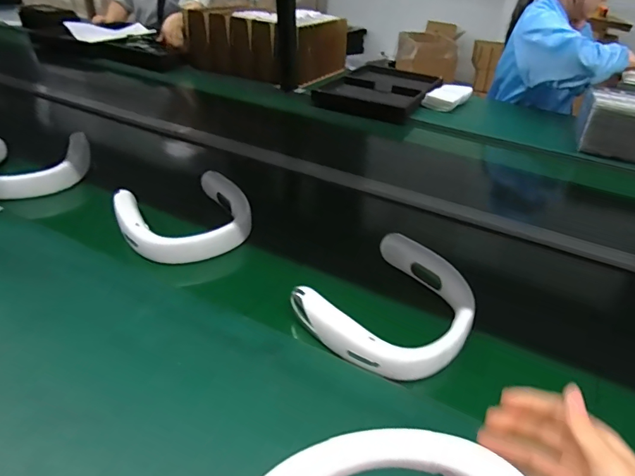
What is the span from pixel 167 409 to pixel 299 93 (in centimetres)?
113.4

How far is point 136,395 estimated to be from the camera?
0.49 meters

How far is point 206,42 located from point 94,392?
4.616ft

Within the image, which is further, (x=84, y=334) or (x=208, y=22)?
(x=208, y=22)

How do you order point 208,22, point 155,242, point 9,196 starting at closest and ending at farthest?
point 155,242
point 9,196
point 208,22

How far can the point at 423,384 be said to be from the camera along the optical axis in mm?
532

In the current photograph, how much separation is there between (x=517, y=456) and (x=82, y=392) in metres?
0.44

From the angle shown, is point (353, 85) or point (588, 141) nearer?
point (588, 141)

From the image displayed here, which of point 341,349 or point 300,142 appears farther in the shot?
point 300,142

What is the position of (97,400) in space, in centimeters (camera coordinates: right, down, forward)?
(-22.5, 17.0, 48.8)

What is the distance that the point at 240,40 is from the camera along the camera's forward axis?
151.2 centimetres

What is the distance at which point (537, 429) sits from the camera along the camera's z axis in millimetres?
315

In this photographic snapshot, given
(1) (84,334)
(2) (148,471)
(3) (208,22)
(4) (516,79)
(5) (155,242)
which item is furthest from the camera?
(3) (208,22)

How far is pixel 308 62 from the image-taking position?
1463mm

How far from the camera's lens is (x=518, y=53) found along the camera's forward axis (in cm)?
135.8

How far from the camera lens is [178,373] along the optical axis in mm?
507

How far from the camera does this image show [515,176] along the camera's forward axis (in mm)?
1452

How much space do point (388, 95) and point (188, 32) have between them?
800mm

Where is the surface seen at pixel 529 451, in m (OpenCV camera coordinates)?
(0.162, 0.163, 0.312)

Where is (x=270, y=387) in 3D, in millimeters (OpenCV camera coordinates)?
(-49, 165, 490)

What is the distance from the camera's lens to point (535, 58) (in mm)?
1301

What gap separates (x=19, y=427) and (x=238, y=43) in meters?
1.35

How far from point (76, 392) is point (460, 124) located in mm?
1175
